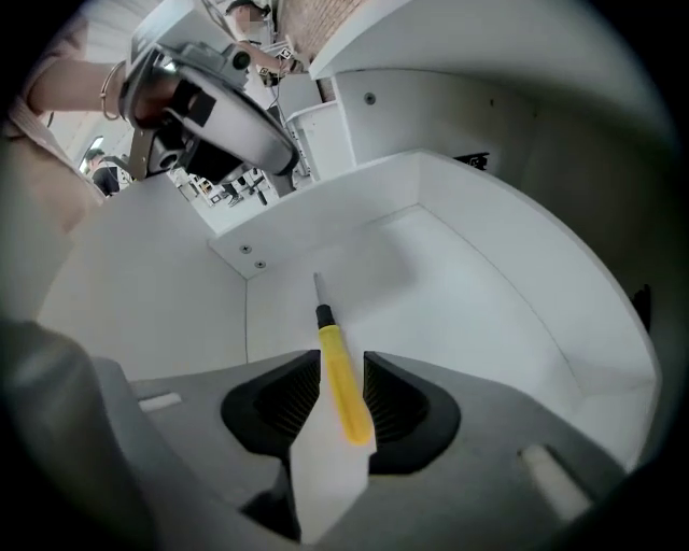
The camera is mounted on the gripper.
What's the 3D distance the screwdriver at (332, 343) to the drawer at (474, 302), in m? 0.141 m
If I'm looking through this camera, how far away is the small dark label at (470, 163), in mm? 222 mm
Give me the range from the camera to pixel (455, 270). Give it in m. 0.154 m
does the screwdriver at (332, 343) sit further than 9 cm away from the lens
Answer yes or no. Yes
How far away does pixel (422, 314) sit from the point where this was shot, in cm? 14.1 cm
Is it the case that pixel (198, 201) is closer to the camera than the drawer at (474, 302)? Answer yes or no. No
